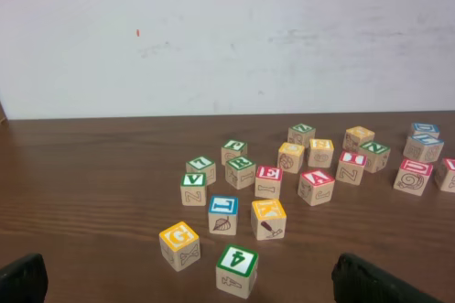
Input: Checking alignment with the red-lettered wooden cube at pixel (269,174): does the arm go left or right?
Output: Right.
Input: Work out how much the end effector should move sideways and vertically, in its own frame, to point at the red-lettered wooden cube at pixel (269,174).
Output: 10.2 centimeters to the right, 10.0 centimeters down.
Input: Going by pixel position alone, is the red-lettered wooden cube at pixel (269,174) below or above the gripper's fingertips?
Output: Above.
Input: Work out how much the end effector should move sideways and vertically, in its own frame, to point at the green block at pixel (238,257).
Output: 4.6 centimeters to the right, 11.7 centimeters down.
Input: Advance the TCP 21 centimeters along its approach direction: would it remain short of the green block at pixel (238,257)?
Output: Nope.
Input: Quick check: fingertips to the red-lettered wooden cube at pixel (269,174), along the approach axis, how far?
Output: 25.4 centimeters.
